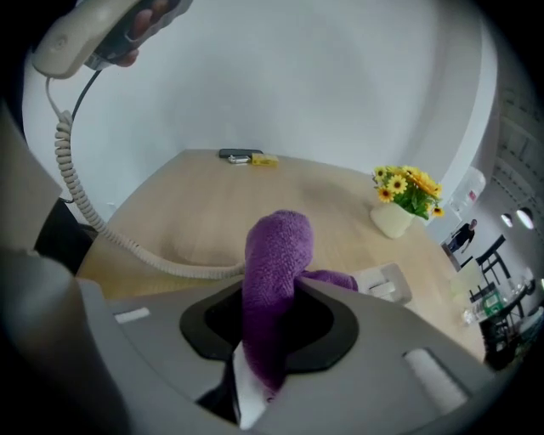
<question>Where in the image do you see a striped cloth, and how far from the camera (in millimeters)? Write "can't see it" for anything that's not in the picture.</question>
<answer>can't see it</answer>
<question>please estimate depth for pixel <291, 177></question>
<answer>Maybe 388 millimetres.</answer>
